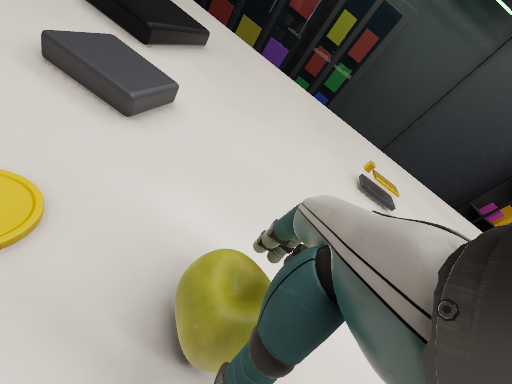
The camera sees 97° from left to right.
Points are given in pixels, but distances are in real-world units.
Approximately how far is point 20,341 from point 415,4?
4.592m

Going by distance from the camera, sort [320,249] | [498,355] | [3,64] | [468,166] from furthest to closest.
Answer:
[468,166] → [3,64] → [320,249] → [498,355]

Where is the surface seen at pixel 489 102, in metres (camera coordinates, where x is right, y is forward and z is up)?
(3.493, 3.415, 1.339)

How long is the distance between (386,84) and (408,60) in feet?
1.294

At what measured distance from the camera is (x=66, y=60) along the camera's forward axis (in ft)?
0.982

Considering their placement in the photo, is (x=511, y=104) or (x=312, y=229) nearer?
(x=312, y=229)

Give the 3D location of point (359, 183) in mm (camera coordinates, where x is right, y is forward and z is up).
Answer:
(317, 698, 26)

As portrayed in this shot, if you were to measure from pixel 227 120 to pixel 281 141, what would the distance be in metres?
0.156

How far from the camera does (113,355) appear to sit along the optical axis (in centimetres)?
16.1

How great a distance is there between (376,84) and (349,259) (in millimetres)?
4454

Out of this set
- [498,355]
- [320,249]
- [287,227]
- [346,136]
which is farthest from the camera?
[346,136]

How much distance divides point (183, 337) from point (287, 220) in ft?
0.338

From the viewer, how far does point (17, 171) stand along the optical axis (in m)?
0.204

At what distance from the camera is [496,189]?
3.684 metres

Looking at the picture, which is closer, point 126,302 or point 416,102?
point 126,302

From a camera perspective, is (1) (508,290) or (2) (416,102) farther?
(2) (416,102)

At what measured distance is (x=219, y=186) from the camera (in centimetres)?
33.9

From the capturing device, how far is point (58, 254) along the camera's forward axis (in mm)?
181

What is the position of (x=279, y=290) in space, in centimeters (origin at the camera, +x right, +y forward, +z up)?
(0.9, 8.9, -3.8)

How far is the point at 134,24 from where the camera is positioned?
0.483 metres

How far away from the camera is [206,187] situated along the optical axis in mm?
322

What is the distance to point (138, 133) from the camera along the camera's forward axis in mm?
318

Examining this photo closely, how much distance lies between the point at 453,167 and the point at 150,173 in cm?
518.3
